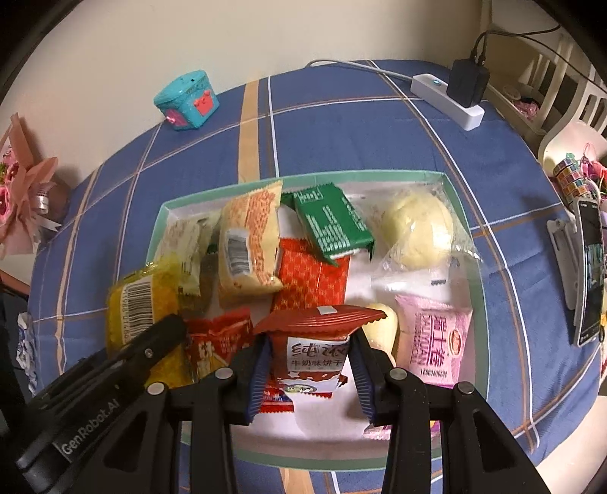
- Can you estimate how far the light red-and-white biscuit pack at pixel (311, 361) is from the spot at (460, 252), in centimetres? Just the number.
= 11.7
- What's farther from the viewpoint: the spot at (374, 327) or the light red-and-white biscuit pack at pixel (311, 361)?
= spot at (374, 327)
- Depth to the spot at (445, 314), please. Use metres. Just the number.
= 0.137
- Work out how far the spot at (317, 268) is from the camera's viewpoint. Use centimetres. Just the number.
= 17.9
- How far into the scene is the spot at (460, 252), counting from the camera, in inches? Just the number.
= 5.2
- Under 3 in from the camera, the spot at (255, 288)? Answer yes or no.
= No
